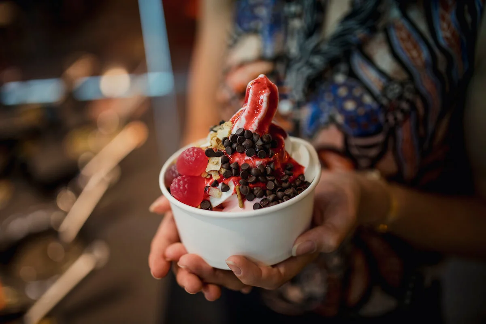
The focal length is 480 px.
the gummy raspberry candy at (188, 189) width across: 2.1 centimetres
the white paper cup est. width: 9.7 centimetres
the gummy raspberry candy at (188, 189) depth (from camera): 34.6 centimetres
